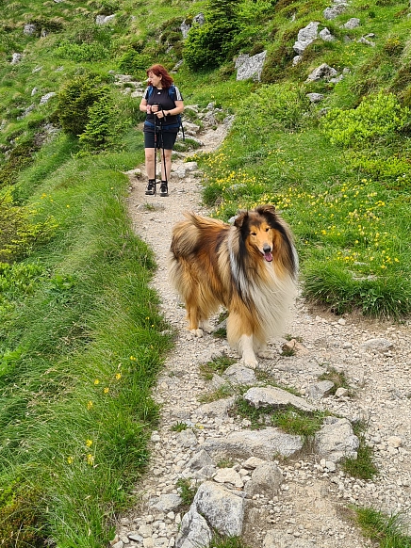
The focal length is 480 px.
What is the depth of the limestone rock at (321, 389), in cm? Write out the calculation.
Opposite edges: (308, 394), (334, 384)
Physical size ≈ 31.0 cm
Size in pixels = √((334 - 308)² + (394 - 384)²) = 28 px
Depth = focal length · physical size / size in pixels = 480 · 31.0 / 28 = 531.4 cm
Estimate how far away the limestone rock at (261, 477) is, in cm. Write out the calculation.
Opposite edges: (246, 482), (282, 482)
Physical size ≈ 28.6 cm
Size in pixels = 282 - 246 = 36 px
Depth = focal length · physical size / size in pixels = 480 · 28.6 / 36 = 381.3 cm
